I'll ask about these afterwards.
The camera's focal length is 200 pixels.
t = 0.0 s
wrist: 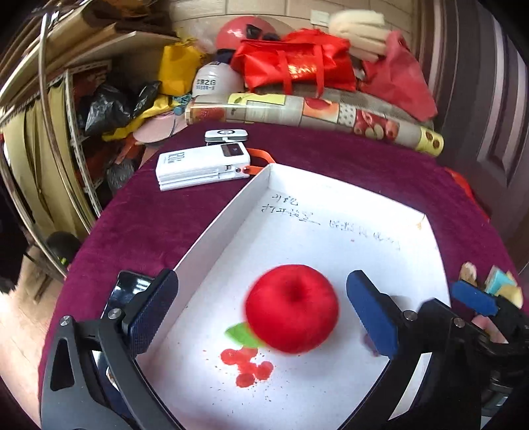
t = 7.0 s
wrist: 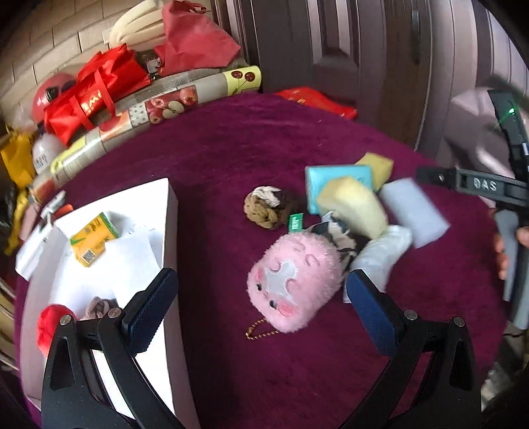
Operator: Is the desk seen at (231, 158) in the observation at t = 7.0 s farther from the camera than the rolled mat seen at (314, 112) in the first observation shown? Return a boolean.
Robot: False
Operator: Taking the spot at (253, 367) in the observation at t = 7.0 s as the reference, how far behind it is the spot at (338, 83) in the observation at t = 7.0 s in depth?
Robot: Roughly 486 mm.
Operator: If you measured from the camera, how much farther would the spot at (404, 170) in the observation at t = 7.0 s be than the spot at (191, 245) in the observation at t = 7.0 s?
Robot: Roughly 46 mm.
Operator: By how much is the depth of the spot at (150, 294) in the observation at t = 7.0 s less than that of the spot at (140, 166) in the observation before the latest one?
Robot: 688 mm.
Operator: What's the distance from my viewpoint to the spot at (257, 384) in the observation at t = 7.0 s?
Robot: Roughly 114 mm.
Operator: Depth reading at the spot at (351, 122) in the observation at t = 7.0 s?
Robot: Roughly 372 mm.
